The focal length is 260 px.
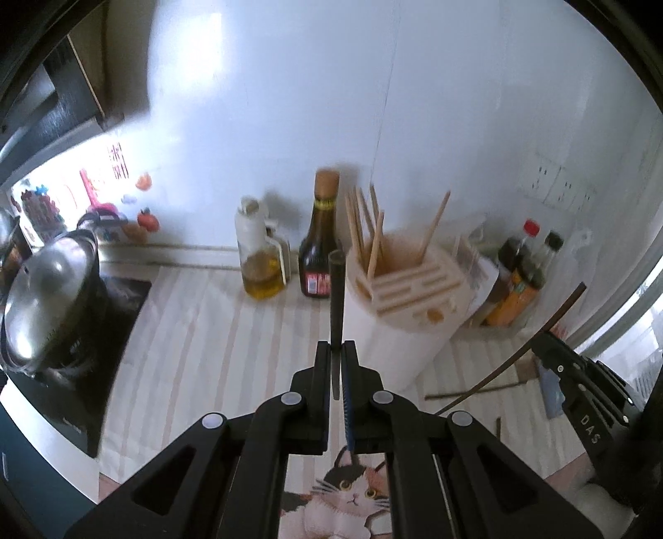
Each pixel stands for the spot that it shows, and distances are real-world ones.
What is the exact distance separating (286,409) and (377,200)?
379 millimetres

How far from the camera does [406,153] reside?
12.93 inches

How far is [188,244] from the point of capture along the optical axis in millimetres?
471

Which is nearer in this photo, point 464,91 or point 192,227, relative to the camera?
point 464,91

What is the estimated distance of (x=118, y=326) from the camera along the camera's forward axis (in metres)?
0.375

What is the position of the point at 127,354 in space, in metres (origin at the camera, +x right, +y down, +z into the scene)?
(-0.384, 0.132, 0.345)

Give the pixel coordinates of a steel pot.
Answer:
(46,302)

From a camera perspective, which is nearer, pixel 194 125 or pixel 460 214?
pixel 194 125

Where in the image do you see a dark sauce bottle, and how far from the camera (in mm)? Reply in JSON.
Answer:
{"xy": [321, 244], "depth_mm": 382}

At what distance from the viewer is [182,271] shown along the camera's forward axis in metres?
0.483

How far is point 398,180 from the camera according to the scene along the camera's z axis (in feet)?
1.198

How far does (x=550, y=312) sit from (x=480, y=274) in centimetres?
23.6

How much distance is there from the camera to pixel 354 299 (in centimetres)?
23.6

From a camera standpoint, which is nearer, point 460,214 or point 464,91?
point 464,91

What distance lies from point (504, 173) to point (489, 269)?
0.600 ft

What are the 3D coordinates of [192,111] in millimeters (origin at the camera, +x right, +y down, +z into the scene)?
(-207, -253, 268)

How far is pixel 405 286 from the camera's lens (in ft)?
0.824

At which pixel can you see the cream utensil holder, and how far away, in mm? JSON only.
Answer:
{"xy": [407, 290], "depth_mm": 249}

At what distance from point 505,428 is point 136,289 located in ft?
2.618

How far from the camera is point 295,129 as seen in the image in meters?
0.308

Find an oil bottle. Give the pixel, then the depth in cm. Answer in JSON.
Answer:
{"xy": [258, 258], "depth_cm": 39.7}

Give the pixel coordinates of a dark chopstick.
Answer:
[336, 298]
